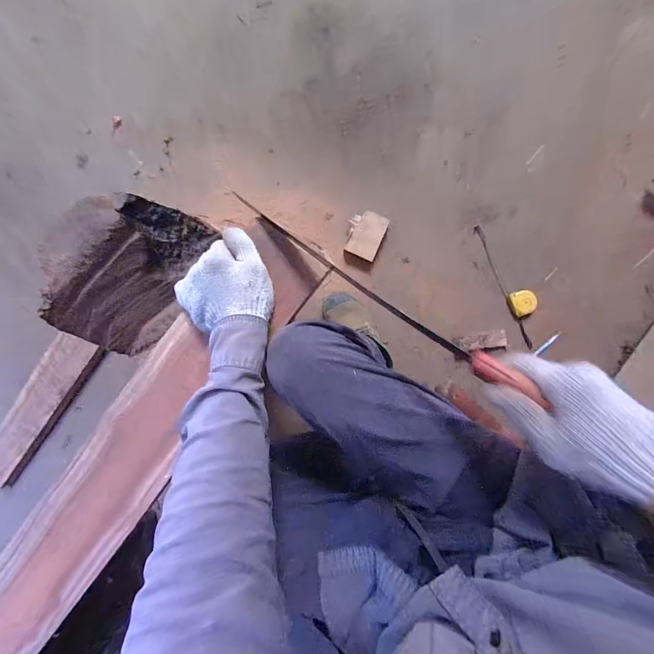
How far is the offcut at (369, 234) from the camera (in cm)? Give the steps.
Edge pixels: (374, 212), (355, 256)
True size ≈ 12.0 cm
Size in the image = sqrt((374 - 355)^2 + (256 - 212)^2) = 48 px
Focal length ≈ 300 px
Distance from the camera = focal length * true size / size in the image = 300 * 12.0 / 48 = 75.0 cm
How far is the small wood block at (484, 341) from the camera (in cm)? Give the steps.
Edge pixels: (455, 342), (507, 338)
True size ≈ 13.0 cm
Size in the image = sqrt((507 - 455)^2 + (342 - 338)^2) = 52 px
Distance from the camera = focal length * true size / size in the image = 300 * 13.0 / 52 = 75.0 cm
